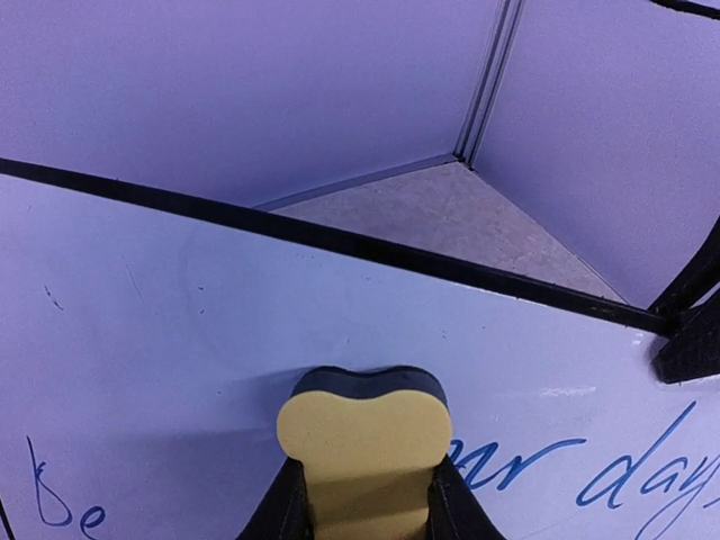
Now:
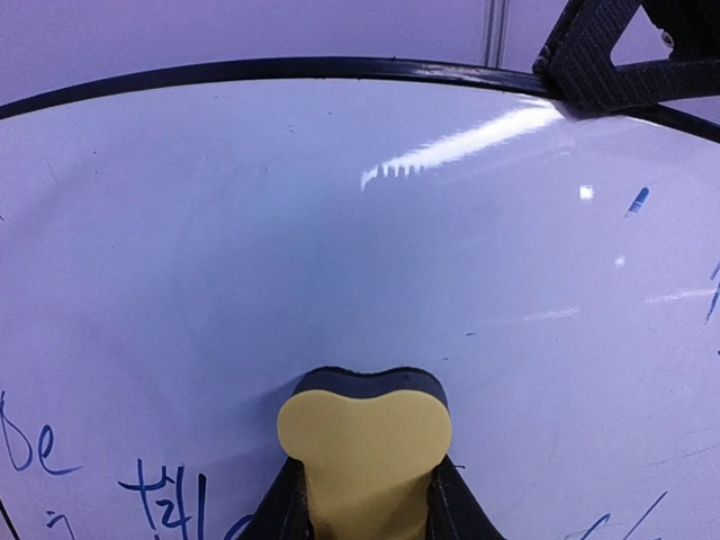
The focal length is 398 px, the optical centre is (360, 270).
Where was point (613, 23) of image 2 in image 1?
on the gripper
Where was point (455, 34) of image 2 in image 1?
[463, 25]
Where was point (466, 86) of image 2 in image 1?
moved
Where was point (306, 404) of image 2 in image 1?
moved
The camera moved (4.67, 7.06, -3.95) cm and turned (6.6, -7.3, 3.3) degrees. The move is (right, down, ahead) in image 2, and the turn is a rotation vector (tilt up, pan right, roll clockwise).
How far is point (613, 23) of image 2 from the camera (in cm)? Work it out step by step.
In image 1: it moves with the camera, so can't triangulate
Depth by eye ~ 6.7 cm
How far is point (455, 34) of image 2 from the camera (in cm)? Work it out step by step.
In image 1: (463, 25)
Lens distortion: too large to triangulate
Depth by eye ~ 57.0 cm
